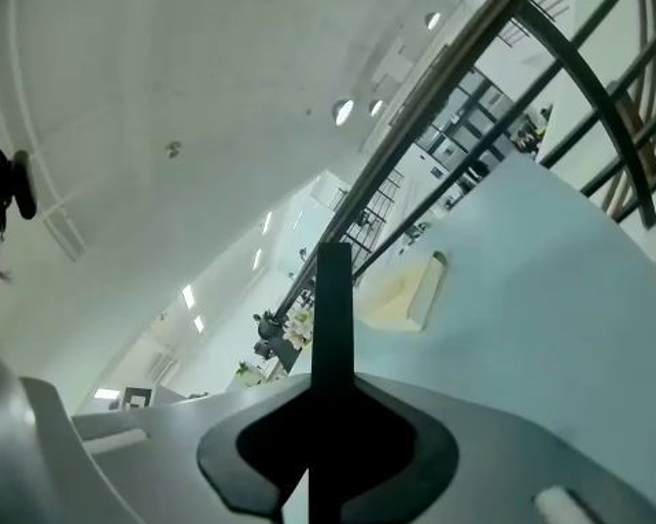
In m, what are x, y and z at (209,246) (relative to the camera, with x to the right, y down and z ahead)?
(-1.545, -0.216, 2.511)

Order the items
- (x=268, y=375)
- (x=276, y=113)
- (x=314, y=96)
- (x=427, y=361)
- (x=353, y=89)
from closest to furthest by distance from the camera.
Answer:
(x=427, y=361), (x=268, y=375), (x=276, y=113), (x=314, y=96), (x=353, y=89)

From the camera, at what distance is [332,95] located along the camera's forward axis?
4.047m

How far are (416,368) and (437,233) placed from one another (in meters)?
0.358

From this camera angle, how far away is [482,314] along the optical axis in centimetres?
22.5

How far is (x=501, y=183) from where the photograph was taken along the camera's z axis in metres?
0.343

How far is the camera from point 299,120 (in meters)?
3.692

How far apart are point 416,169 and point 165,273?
6601 millimetres

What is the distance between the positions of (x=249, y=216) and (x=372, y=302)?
2.971m

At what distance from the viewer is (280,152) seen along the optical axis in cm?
350.3

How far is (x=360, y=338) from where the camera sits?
0.530 meters

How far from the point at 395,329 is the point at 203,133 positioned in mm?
3047

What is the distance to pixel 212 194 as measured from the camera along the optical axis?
8.346ft

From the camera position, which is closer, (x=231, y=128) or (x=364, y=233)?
(x=231, y=128)

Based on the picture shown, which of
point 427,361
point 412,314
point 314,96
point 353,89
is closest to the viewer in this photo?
point 427,361

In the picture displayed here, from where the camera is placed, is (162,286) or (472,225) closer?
(472,225)

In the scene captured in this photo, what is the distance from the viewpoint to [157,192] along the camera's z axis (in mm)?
1924

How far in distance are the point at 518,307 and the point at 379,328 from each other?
1.043ft

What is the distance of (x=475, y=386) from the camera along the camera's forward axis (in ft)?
0.561

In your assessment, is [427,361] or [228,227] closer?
[427,361]

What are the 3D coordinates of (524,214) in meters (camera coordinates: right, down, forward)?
(0.299, -0.077, 0.239)

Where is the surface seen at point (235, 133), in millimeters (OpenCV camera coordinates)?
(-1346, -1863, 2632)

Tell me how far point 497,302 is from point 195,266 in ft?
9.282
